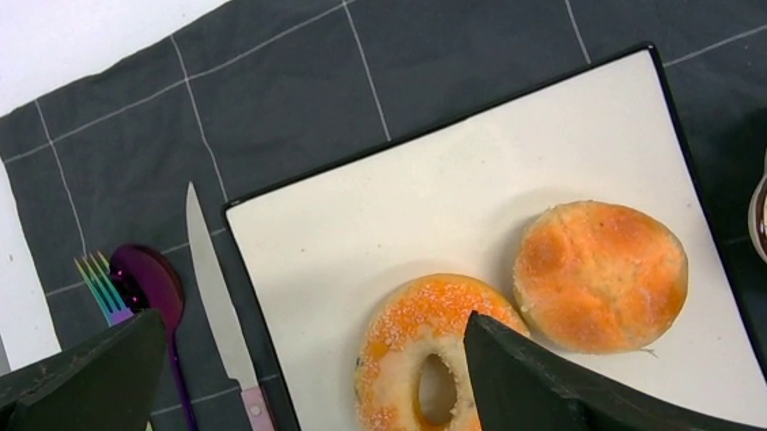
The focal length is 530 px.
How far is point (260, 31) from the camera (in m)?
0.29
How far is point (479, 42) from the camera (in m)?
0.26
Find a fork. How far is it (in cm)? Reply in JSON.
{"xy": [94, 267], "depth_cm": 31.9}
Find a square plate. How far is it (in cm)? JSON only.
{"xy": [445, 201], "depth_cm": 26.2}
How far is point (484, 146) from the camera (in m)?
0.26
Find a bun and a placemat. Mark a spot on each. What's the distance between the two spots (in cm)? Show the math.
Bun: at (599, 269), depth ≈ 21.3 cm
Placemat: at (408, 31), depth ≈ 26.8 cm
Difference in the image plane ≈ 13.8 cm
Depth difference = 26.8 − 21.3 = 5.5 cm
Distance = √(difference in the image plane² + depth difference²) = √(13.8² + 5.5²) = 14.9 cm
